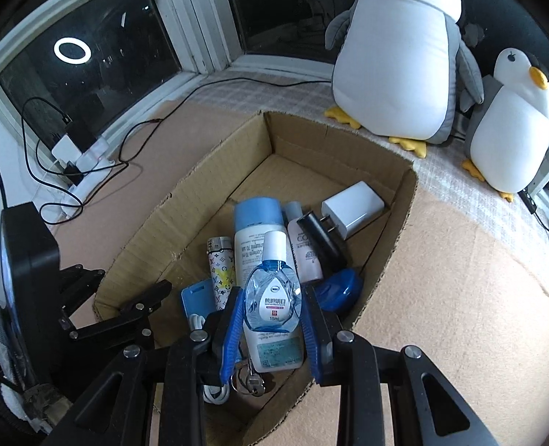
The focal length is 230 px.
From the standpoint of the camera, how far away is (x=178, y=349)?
66mm

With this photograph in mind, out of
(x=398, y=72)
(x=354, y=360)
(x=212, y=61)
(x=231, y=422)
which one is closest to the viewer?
(x=354, y=360)

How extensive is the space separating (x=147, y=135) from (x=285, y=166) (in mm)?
283

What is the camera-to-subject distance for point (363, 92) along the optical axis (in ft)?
0.740

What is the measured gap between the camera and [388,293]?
174 millimetres

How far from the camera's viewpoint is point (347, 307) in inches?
5.14

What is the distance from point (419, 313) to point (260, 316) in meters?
0.150

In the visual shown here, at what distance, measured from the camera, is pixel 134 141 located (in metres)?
0.350

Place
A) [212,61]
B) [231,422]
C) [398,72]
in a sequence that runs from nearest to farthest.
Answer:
[231,422]
[398,72]
[212,61]

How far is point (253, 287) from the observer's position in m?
0.112

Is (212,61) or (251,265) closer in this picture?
(251,265)

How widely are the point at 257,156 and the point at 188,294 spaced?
0.162 meters

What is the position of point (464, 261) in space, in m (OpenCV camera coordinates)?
(0.199, 0.036, 0.172)

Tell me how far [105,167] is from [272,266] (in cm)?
36.2

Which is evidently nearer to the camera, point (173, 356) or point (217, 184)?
point (173, 356)

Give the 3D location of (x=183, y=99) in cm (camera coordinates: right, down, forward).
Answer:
(-19.2, -26.8, 40.4)

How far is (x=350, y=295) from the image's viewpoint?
132mm

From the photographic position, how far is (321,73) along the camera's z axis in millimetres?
351

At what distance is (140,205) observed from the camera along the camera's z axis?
0.265m

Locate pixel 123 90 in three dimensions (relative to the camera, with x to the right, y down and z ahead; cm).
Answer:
(-32.9, -29.8, 35.1)

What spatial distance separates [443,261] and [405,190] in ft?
0.288

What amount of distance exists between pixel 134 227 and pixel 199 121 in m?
0.203

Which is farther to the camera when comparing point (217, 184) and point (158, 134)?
point (158, 134)
